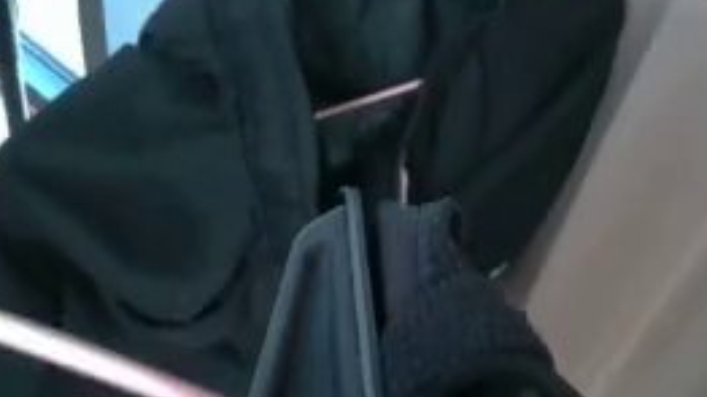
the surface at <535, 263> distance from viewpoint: 855mm
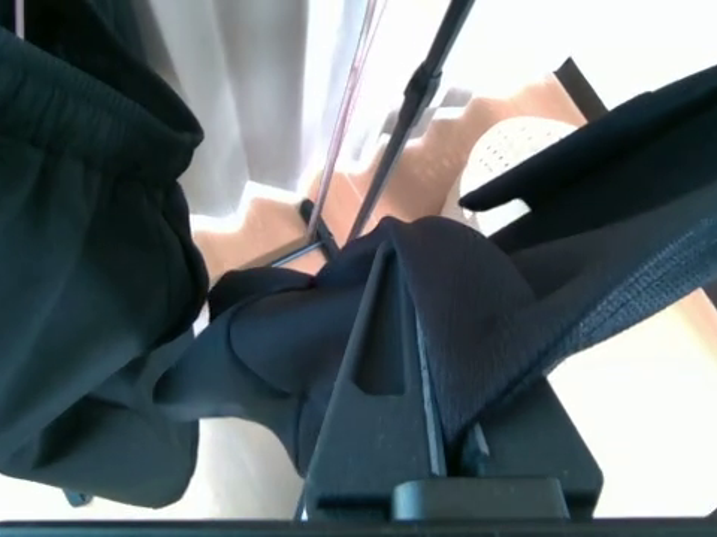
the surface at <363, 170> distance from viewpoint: 1369mm
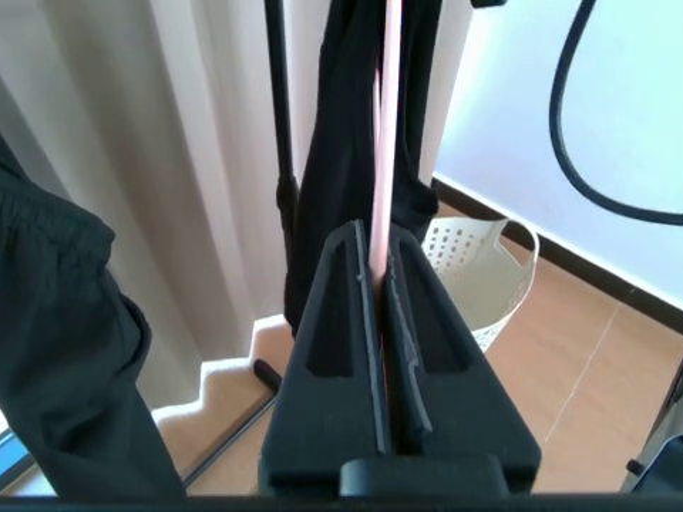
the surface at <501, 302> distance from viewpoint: 1253mm
